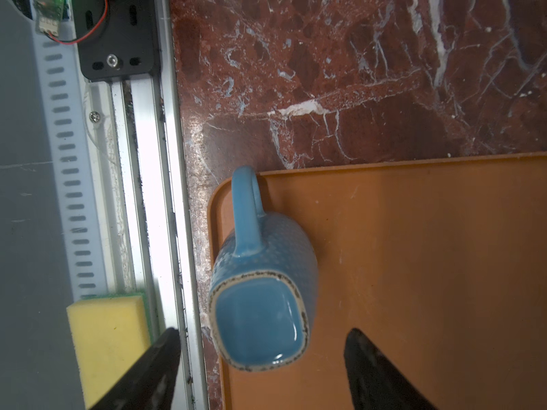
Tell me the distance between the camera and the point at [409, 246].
22.0 centimetres

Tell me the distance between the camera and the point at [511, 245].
21.9 centimetres

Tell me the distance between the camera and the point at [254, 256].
12.3 centimetres

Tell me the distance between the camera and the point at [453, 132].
21.3 centimetres

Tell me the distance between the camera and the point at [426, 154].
21.5 centimetres

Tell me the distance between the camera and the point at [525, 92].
20.9 centimetres

